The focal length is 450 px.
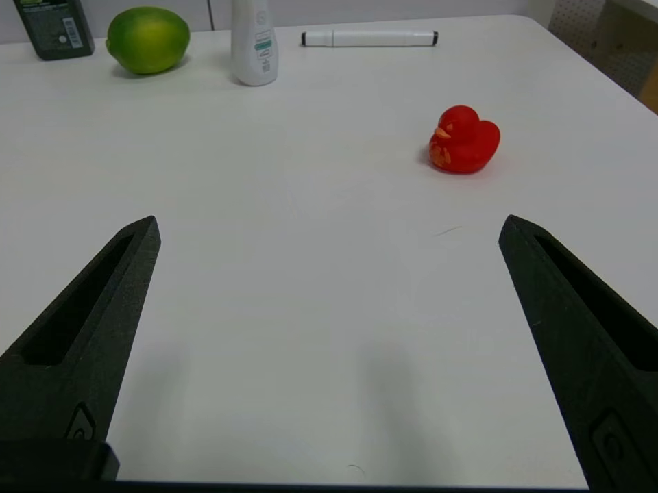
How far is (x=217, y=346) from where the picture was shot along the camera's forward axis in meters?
0.22

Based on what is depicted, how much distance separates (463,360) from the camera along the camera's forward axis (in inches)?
8.41

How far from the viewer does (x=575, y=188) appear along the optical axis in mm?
313

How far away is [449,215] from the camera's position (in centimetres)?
29.2

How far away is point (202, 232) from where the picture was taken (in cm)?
28.0

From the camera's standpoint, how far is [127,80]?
456 mm

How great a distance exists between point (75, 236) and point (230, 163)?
12.3 centimetres

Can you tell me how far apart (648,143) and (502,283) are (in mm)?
206

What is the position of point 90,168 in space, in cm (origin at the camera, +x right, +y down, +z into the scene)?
(-18.8, -6.1, 33.4)

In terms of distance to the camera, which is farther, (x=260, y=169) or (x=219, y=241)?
(x=260, y=169)

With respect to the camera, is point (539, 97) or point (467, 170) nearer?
point (467, 170)

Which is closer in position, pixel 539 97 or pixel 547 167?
pixel 547 167

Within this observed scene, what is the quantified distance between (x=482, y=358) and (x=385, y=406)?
0.05m

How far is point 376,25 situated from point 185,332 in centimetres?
49.5

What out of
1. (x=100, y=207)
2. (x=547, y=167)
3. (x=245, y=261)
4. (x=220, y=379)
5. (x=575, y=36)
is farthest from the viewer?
(x=575, y=36)

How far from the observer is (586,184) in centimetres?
31.7

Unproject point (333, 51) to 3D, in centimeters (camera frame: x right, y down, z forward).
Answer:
(0.4, -22.2, 50.6)

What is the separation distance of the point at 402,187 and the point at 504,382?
15.3cm

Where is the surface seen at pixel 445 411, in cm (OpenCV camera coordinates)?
(4.9, 7.1, 19.5)

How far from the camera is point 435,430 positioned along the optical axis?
0.19m

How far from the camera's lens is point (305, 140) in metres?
0.36

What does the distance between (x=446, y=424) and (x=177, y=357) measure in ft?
0.42

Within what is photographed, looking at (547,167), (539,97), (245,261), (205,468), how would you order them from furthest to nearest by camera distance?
1. (539,97)
2. (547,167)
3. (245,261)
4. (205,468)
